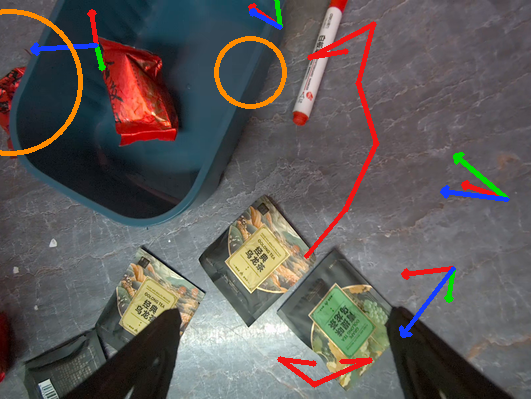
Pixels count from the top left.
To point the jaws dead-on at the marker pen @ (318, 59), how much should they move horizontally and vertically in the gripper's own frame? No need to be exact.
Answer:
3 cm to the right; 10 cm up.
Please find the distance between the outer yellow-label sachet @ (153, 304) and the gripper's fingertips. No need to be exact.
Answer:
Approximately 18 cm.
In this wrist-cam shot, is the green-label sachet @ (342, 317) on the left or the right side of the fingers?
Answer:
Right.
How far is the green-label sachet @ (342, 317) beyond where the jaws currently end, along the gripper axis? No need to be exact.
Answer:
Approximately 8 cm.
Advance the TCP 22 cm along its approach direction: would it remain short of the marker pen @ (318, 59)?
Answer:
Nope.
